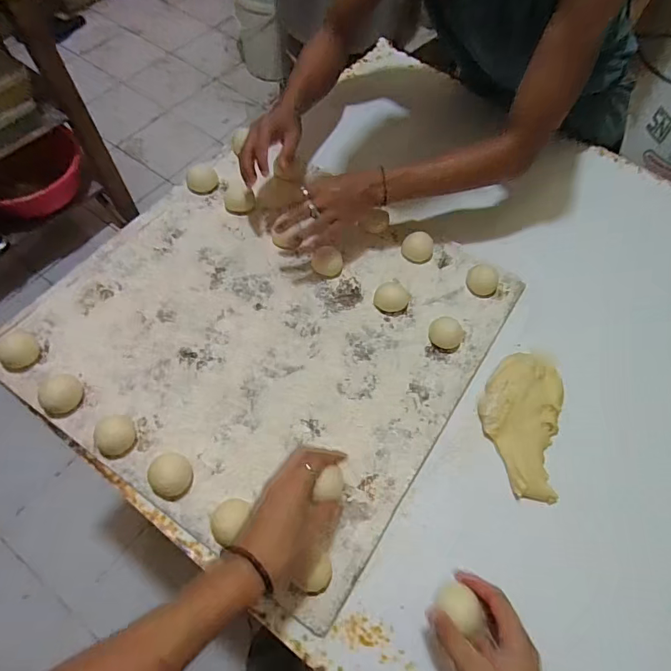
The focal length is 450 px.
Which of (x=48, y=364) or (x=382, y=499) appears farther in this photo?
(x=48, y=364)

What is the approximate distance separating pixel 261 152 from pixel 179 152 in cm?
172.3

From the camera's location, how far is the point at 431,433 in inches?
23.74

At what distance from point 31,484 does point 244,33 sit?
2.302 metres

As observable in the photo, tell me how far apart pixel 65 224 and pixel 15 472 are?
2.731 ft

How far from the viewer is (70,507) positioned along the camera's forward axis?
4.611 ft

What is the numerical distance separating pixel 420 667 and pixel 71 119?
1.628 meters

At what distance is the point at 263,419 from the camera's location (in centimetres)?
59.7

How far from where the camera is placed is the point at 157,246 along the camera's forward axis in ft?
2.352

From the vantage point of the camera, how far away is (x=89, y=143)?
4.812ft

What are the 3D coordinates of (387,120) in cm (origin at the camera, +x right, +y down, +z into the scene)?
(10.3, -42.1, 88.2)

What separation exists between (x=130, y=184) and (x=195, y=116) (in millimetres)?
834

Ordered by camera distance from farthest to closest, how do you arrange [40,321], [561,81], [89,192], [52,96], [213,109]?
1. [213,109]
2. [89,192]
3. [52,96]
4. [40,321]
5. [561,81]

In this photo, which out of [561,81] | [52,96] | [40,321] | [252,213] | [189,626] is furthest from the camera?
[52,96]

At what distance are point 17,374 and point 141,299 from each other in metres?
0.185

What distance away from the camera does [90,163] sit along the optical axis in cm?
151.9

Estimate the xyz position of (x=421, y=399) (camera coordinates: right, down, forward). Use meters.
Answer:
(0.119, 0.089, 0.623)

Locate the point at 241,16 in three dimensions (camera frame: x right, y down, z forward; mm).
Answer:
(-476, -1619, 2295)

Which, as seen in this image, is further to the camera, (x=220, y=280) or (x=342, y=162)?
(x=342, y=162)

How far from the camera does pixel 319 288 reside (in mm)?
698

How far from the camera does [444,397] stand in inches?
24.72

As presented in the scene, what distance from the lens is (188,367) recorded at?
62.1 centimetres

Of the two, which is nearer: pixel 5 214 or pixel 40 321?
pixel 40 321
